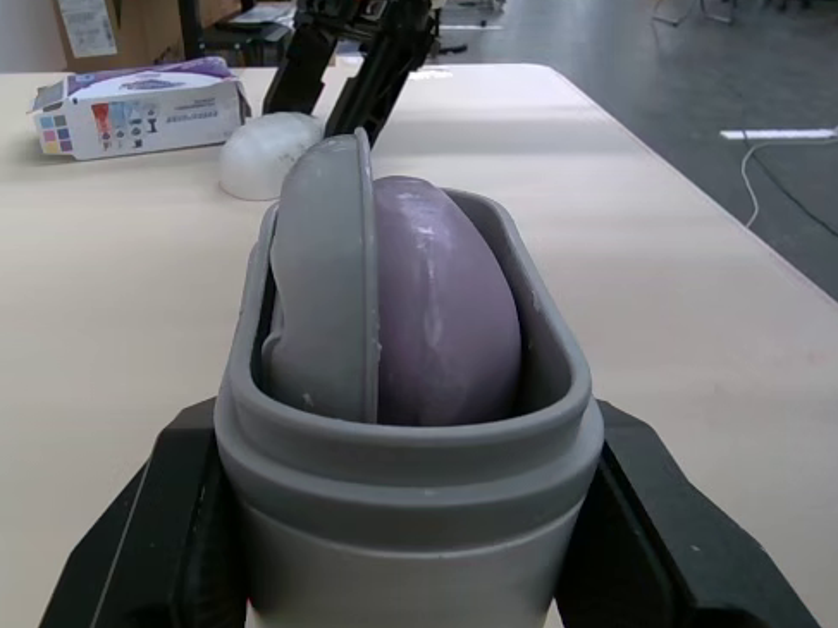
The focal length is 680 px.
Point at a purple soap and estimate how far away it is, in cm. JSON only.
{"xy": [439, 295], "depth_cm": 7.1}
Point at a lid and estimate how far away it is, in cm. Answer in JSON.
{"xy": [269, 148], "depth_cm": 33.2}
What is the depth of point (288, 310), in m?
0.07
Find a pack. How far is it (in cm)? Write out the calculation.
Position in the image: (129, 107)
Opposite edges: (35, 125), (245, 96)
Span in pixels = sqrt((245 - 35)**2 + (125 - 96)**2) = 212 px
True span ~ 11.8 cm
Depth = focal length * true span / span in pixels = 680 * 11.8 / 212 = 37.8 cm
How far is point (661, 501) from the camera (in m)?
0.07
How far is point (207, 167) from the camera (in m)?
0.36
